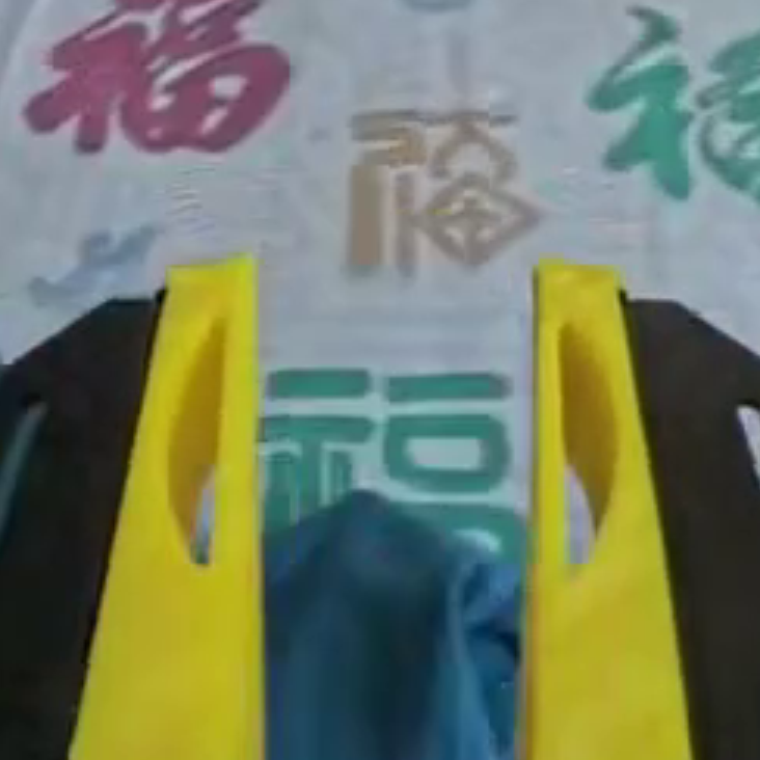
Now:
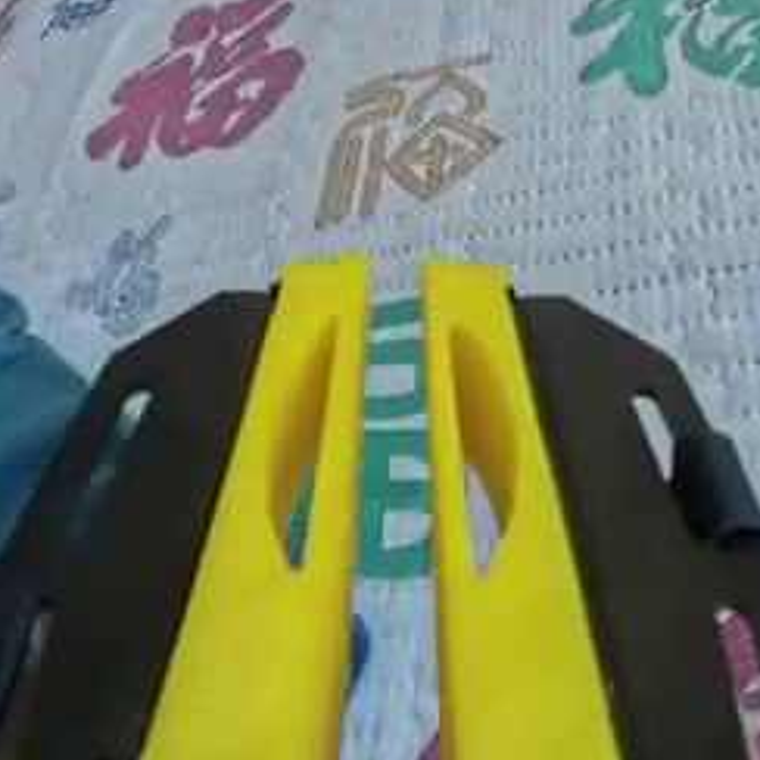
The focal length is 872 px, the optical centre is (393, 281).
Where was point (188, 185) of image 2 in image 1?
[171, 190]
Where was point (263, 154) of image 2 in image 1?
[260, 171]
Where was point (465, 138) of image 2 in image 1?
[500, 207]
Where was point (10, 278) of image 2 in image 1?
out of view
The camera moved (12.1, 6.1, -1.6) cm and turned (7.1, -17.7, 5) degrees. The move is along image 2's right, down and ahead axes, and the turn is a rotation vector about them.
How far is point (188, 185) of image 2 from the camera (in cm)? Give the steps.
Match in image 1: (171, 190)
Lens distortion: small
With the camera's turn undone = (171, 190) rotated by (-7.1, 17.7, -5) degrees = (443, 308)
Parallax in x = 443 - 188 = 255 px
Pixels from centre = 443 - 393 = 50 px
Depth = (focal length * move right - pixels from centre * move ahead) / parallax = (872 * 12.1 - 50 * (-1.6)) / 255 = (10551.2 - (-80)) / 255 = 10631.2 / 255 = 41.7 cm
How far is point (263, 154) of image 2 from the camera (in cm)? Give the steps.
Match in image 1: (260, 171)
Lens distortion: small
With the camera's turn undone = (260, 171) rotated by (-7.1, 17.7, -5) degrees = (527, 280)
Parallax in x = 527 - 263 = 264 px
Pixels from centre = 527 - 393 = 134 px
Depth = (focal length * move right - pixels from centre * move ahead) / parallax = (872 * 12.1 - 134 * (-1.6)) / 264 = (10551.2 - (-214.4)) / 264 = 10765.6 / 264 = 40.8 cm
